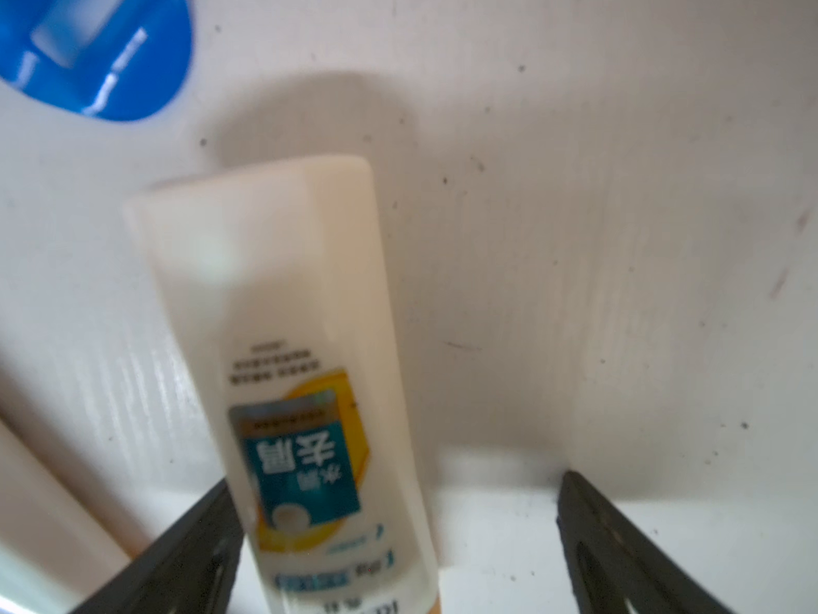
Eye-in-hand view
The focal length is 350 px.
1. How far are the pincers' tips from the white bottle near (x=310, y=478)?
3.8 cm
